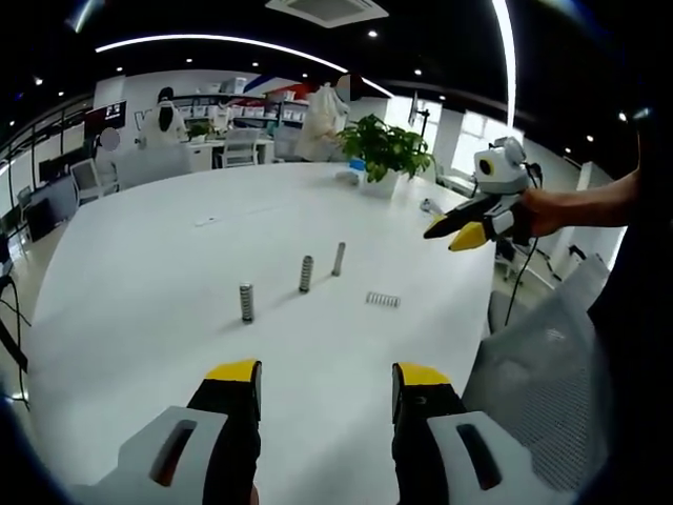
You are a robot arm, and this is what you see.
Q: In this picture, how far from the camera is the loose spring seen at <383, 301>?
A: 0.339 m
Q: Between the spot at <509, 351> and the spot at <430, 381>, what's closest to the camera?
A: The spot at <430, 381>
Q: Looking at this photo, what's the depth of the spot at <215, 226>?
A: 0.452 m
Q: Can you tell how far the spot at <276, 335> is from the camera?
A: 0.254 m
Q: Depth of the spot at <271, 308> from the viewer?
A: 0.288 m
Q: I want to know how far the spot at <258, 84> is from the camera.
A: 4.103 m
